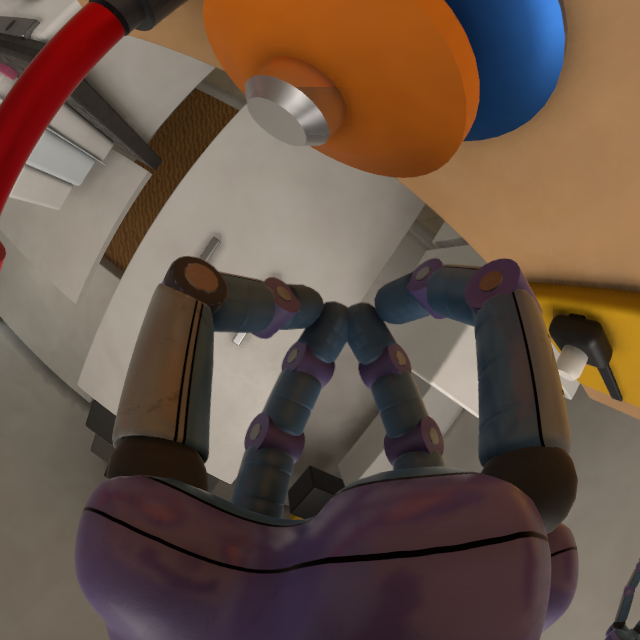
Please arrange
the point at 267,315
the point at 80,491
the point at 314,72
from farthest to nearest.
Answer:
1. the point at 80,491
2. the point at 267,315
3. the point at 314,72

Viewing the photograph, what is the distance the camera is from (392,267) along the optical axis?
7.386 feet

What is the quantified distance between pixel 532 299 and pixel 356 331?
8.7 centimetres

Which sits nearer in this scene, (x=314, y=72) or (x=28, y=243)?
(x=314, y=72)

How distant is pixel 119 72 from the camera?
550mm

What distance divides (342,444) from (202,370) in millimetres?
2587

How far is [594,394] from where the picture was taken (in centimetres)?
34.2

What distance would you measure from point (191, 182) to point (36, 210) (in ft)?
3.18

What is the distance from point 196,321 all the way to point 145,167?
242.8 centimetres

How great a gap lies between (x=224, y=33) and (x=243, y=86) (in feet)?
0.13

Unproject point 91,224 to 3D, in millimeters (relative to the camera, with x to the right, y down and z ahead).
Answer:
(-1088, -455, 1068)

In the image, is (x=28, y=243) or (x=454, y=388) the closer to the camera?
(x=454, y=388)

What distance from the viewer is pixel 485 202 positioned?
0.667 feet

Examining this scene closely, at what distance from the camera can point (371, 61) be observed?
2.47 inches

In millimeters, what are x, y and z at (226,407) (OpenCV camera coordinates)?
(-419, 392, 1246)

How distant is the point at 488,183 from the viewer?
0.591 feet

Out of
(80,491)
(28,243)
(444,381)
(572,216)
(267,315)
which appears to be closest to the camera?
(267,315)

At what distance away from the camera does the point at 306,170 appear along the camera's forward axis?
45.25 inches

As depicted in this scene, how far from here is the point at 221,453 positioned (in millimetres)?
1275

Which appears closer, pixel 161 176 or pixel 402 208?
pixel 402 208

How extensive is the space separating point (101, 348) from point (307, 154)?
1280 mm

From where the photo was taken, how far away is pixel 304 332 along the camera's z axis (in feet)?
0.49

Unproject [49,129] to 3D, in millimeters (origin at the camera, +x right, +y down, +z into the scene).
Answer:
(-844, -594, 505)
